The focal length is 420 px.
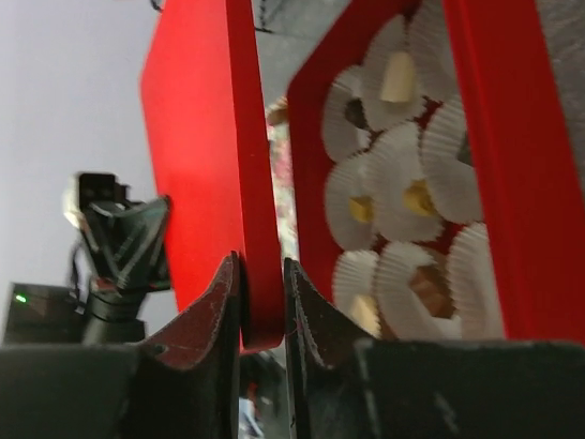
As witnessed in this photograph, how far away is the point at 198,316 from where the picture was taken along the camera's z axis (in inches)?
3.61

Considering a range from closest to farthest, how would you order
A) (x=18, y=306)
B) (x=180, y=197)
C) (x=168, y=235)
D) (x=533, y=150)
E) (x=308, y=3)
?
(x=533, y=150)
(x=180, y=197)
(x=168, y=235)
(x=18, y=306)
(x=308, y=3)

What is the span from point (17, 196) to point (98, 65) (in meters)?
0.298

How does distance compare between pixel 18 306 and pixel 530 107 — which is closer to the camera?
pixel 530 107

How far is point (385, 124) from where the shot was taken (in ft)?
1.060

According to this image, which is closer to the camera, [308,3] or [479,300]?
[479,300]

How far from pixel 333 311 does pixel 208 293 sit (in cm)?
3.3

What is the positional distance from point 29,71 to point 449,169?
817 millimetres

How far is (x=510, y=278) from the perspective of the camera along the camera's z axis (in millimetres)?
177

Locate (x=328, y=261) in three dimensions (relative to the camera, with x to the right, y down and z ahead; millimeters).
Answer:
(30, 36, 365)

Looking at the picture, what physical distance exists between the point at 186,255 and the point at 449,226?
0.545ft

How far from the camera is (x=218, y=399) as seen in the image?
6.2cm

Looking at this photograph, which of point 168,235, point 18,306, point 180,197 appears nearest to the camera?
point 180,197

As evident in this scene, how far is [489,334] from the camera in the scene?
9.23 inches

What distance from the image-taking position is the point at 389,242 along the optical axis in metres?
0.316

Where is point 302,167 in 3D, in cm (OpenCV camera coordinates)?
(0.9, -4.8, 38.3)

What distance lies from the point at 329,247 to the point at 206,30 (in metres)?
0.230

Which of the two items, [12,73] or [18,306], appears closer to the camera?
[18,306]

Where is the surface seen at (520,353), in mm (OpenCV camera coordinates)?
(18, 11, 35)

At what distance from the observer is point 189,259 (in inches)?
9.91

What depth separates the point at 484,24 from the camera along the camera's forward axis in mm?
200

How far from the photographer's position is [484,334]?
9.29 inches

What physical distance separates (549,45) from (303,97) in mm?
212
